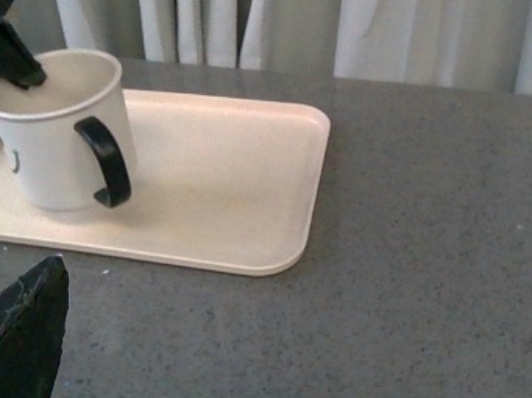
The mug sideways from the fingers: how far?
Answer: 149 millimeters to the left
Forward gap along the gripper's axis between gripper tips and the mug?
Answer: Approx. 283 millimeters
